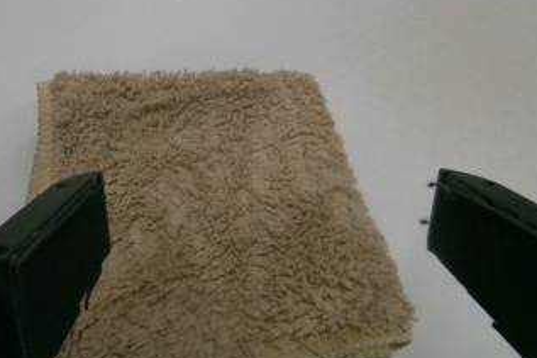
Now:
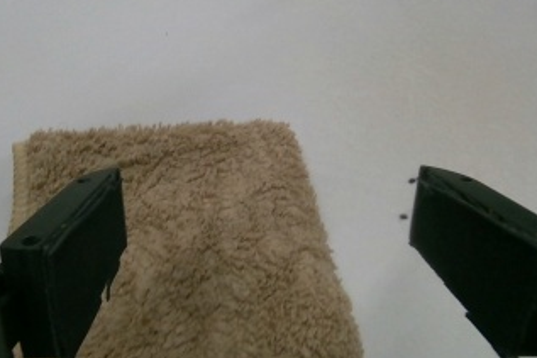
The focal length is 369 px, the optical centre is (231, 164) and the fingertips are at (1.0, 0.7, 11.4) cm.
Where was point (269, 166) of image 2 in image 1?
[296, 113]
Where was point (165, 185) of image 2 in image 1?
[191, 130]
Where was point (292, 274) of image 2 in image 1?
[327, 210]
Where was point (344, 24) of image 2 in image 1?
out of view
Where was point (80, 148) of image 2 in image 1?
[105, 90]
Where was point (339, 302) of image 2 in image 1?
[375, 239]
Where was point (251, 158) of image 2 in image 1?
[278, 105]
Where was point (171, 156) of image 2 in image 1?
[198, 102]
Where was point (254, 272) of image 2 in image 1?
[288, 209]
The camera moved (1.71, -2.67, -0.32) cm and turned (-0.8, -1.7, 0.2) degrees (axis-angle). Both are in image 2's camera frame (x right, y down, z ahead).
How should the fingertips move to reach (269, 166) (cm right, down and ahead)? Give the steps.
In image 1: (296, 113)
Lens distortion: small
Without the rotation = (296, 113) rotated by (0.8, 1.7, -0.2) degrees = (307, 107)
Shift in y = 107 − 166 = -59 px
Pixels from centre = 107 − 164 = -57 px
Depth = (focal length × move down − pixels from centre × move ahead) / shift = (369 × (-2.67) − (-57) × (-0.32)) / (-59) = (-985.23 − 18.24) / (-59) = -1003.47 / (-59) = 17.0 cm
Right of the camera = (x − centre x) × depth / focal length = (269 − 231) × 17.0 / 369 = 1.8 cm
Down from the camera = (y − centre y) × depth / focal length = (166 − 164) × 17.0 / 369 = 0.1 cm
Offset = (right, down, depth) − fingertips = (1.8, 0.1, 17.0) − (1.0, 0.7, 11.4) = (0.8, -0.6, 5.6) cm
Between the fingers? no
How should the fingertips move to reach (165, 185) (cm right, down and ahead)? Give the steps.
In image 1: (191, 130)
Lens distortion: small
Without the rotation = (191, 130) rotated by (0.8, 1.7, -0.2) degrees = (202, 125)
Shift in y = 125 − 185 = -60 px
Pixels from centre = 125 − 164 = -39 px
Depth = (focal length × move down − pixels from centre × move ahead) / shift = (369 × (-2.67) − (-39) × (-0.32)) / (-60) = (-985.23 − 12.48) / (-60) = -997.71 / (-60) = 16.6 cm
Right of the camera = (x − centre x) × depth / focal length = (165 − 231) × 16.6 / 369 = -3.0 cm
Down from the camera = (y − centre y) × depth / focal length = (185 − 164) × 16.6 / 369 = 0.9 cm
Offset = (right, down, depth) − fingertips = (-3.0, 0.9, 16.6) − (1.0, 0.7, 11.4) = (-4.0, 0.2, 5.2) cm
Between the fingers? no
